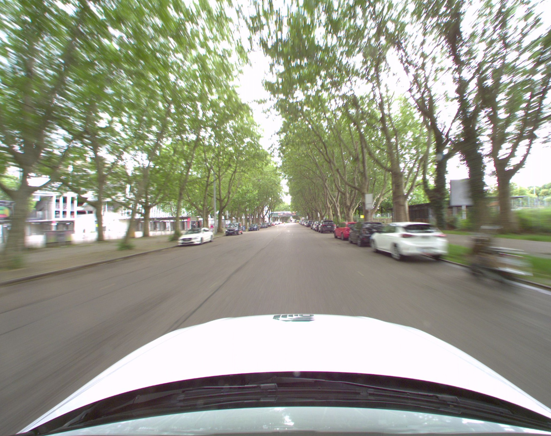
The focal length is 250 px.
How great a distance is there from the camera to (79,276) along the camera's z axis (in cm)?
904

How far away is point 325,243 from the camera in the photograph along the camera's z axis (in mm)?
16567

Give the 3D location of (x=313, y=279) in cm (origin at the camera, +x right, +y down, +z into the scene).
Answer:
(100, 157, 641)

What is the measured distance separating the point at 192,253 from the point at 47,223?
15.2 metres

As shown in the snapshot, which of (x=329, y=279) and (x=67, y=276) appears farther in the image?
(x=67, y=276)

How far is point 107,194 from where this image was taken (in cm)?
3069

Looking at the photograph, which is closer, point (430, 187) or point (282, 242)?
point (282, 242)

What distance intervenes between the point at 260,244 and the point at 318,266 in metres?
9.30

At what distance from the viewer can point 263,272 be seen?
24.7 feet

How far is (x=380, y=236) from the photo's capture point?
35.2ft

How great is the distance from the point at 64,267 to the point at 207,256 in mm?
5885

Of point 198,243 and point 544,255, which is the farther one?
point 198,243

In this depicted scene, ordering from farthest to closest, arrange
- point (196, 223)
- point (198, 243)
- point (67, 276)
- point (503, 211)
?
point (196, 223)
point (198, 243)
point (503, 211)
point (67, 276)

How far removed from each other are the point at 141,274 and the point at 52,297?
2.49 m

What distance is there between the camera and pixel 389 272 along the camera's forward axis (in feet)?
22.7

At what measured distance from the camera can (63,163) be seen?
65.2 feet

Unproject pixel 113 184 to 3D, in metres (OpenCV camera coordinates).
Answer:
(-22.15, -4.54, 35.95)

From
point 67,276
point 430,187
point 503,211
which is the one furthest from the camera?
point 430,187

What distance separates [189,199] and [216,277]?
46660mm

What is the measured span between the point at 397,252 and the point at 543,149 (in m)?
19.8

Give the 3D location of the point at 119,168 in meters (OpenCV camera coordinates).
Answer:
(-22.47, -7.00, 37.72)

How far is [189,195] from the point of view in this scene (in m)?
51.8

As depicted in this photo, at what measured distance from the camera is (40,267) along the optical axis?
11.2 metres
